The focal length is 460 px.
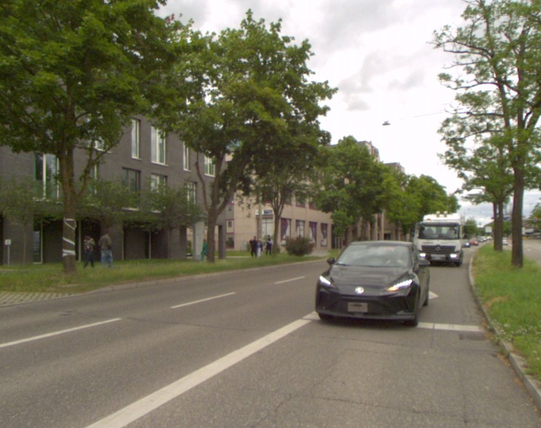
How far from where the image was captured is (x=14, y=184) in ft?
64.6

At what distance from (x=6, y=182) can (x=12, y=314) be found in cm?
1581

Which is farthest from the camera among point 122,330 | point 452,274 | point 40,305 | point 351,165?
point 351,165

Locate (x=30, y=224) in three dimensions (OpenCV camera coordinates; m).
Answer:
(-10.51, 0.49, 19.95)

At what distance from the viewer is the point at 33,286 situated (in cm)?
1292

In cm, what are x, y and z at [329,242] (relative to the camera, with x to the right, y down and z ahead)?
(794, 391, 6138)

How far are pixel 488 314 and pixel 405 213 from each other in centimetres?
5828

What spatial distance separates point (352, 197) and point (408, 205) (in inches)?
869

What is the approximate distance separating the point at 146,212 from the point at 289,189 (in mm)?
8812

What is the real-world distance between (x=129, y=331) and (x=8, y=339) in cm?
187

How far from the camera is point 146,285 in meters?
13.8

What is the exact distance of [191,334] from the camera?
25.3 feet

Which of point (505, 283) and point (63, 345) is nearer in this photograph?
point (63, 345)

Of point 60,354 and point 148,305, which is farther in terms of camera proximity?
point 148,305

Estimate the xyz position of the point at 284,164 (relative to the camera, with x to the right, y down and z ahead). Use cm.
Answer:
(67, -228, 2160)

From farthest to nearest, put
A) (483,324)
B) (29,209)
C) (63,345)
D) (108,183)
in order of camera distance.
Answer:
(108,183)
(29,209)
(483,324)
(63,345)

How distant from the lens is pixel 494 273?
60.3 feet

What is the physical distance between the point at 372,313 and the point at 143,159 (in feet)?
84.2

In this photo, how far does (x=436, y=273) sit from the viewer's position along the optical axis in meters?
22.9

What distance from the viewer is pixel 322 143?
918 inches

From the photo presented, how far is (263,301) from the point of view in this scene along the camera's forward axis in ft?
38.3

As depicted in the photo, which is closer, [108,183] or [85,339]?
[85,339]

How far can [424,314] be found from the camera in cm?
1048
